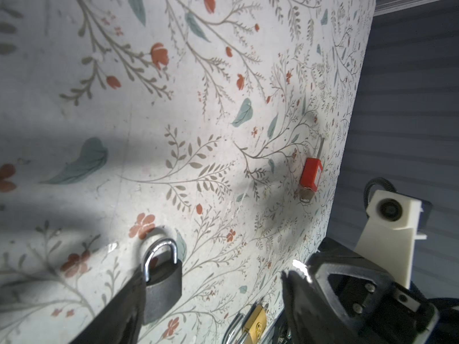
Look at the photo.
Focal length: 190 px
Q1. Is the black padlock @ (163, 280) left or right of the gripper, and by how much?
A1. 3.2 cm left

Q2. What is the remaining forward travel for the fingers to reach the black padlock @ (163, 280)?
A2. approx. 2.2 cm

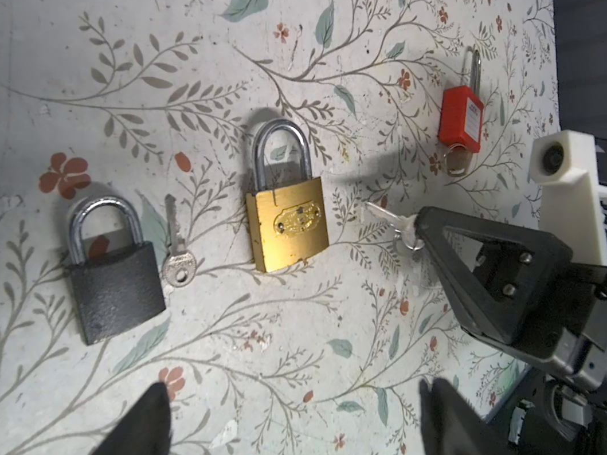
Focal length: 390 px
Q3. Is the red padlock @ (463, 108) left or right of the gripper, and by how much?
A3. 14.5 cm right

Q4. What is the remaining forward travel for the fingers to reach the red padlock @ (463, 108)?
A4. approx. 25.5 cm

